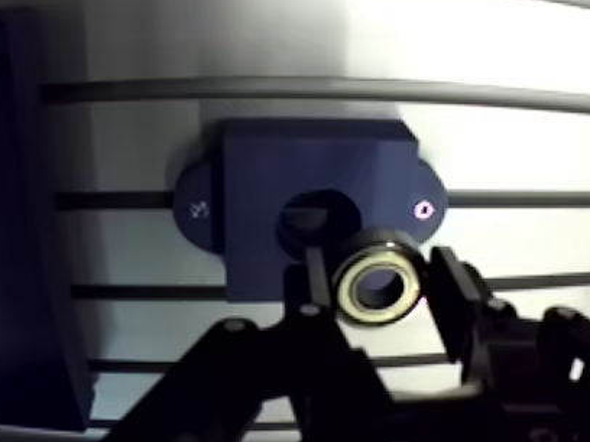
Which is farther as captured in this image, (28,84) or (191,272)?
(191,272)

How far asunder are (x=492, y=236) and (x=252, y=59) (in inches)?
5.64

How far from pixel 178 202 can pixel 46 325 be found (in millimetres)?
103

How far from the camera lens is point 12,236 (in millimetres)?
232

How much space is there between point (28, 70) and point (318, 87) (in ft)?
0.381

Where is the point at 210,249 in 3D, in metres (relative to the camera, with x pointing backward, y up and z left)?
(-0.238, -0.012, 0.036)

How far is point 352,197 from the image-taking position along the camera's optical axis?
0.709 ft

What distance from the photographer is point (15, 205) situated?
225 millimetres

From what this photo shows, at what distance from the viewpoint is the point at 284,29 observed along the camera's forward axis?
0.206 m

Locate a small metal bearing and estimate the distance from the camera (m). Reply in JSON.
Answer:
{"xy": [379, 285], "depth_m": 0.183}

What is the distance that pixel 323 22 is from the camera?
206 mm

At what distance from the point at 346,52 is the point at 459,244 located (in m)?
0.110

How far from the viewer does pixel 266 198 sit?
213mm

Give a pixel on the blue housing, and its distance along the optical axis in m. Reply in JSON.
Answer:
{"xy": [265, 213], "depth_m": 0.216}

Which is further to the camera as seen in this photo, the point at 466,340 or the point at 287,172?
the point at 287,172

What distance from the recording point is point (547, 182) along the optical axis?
25.0cm

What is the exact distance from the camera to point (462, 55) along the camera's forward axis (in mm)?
216

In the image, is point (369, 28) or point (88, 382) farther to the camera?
point (88, 382)

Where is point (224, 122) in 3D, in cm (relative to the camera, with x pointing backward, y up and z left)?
(-22.2, 4.0, 2.8)
